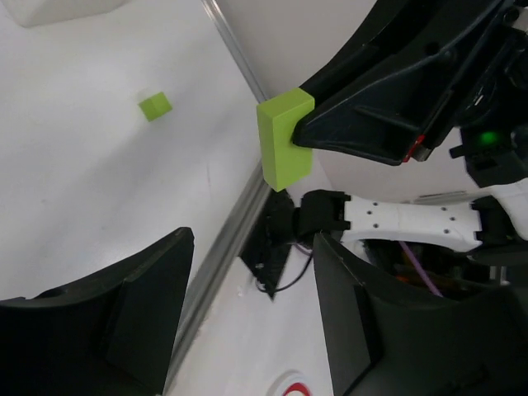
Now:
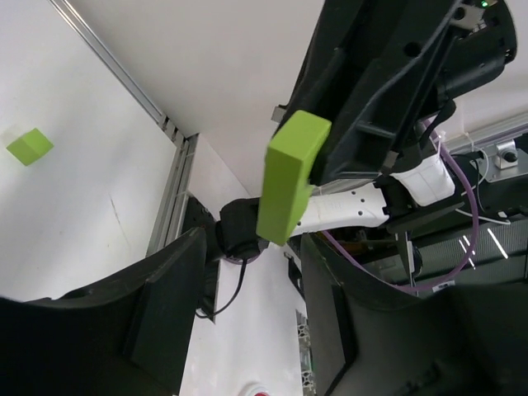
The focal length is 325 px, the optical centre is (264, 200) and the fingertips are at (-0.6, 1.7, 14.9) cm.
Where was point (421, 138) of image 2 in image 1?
[519, 146]
